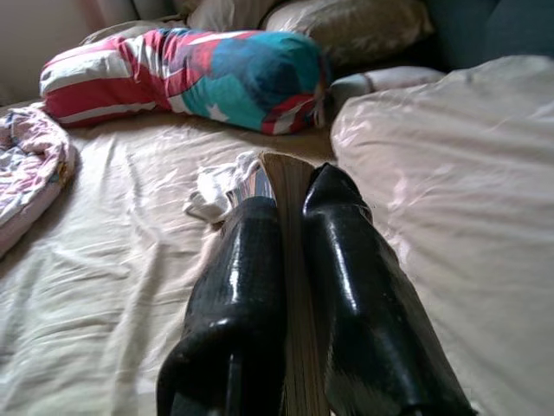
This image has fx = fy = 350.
Has the spot at x=459, y=142 got more than 700 mm of space between it and the camera?
Answer:
Nope.
Looking at this photo, what's the depth of the spot at x=414, y=165?
Answer:
Approximately 457 mm.
need distance the spot at x=307, y=57 to the spot at x=159, y=315
Answer:
Approximately 540 mm.
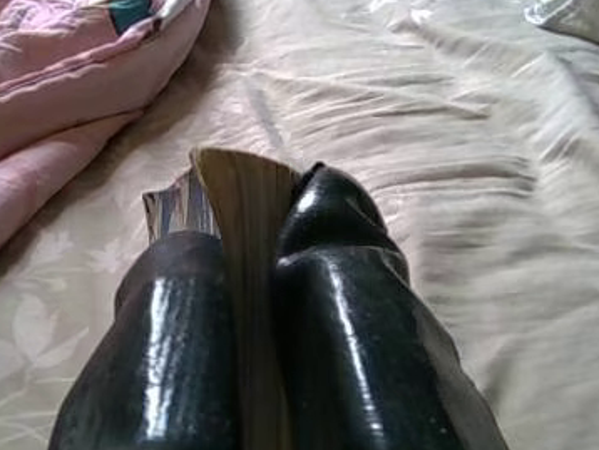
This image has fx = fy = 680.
Has the spot at x=54, y=358 got more than 180 mm of space between it and the camera?
Answer:
Yep.
Looking at this photo, what's the depth of the spot at x=360, y=97?
Answer:
Approximately 552 mm.
need distance the spot at x=201, y=203 to the spot at x=554, y=121
Answer:
Approximately 463 mm.
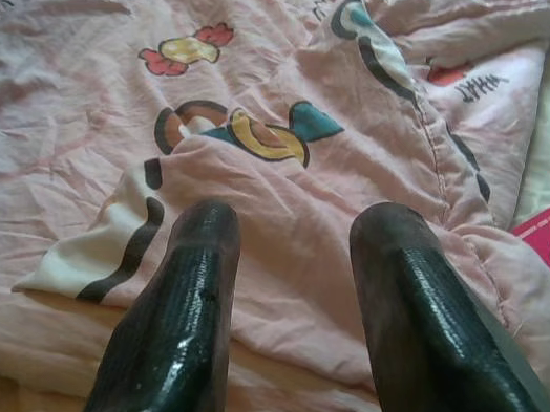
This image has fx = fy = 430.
Has the spot at x=331, y=48 got more than 900 mm of space between it and the camera?
Answer:
Nope.
Looking at this photo, what's the depth of the spot at x=86, y=83?
Answer:
Approximately 413 mm.
need distance the spot at x=93, y=98 to the spot at x=468, y=279
Answer:
Approximately 357 mm.
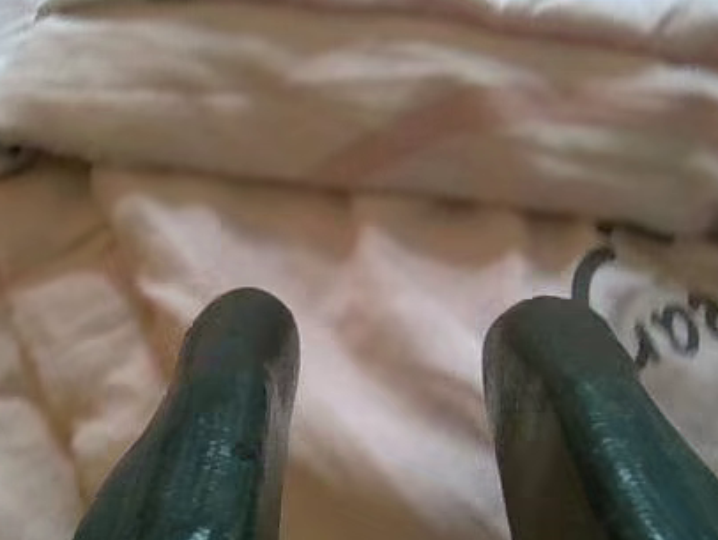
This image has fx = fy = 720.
Has the spot at x=71, y=181 got more than 80 mm of space between it and the camera?
Answer:
Yep.
Looking at this photo, what's the depth of the spot at x=241, y=259?
Answer:
Approximately 191 mm.
need distance the spot at x=232, y=54 to the spot at x=174, y=108
Answer:
Approximately 21 mm.
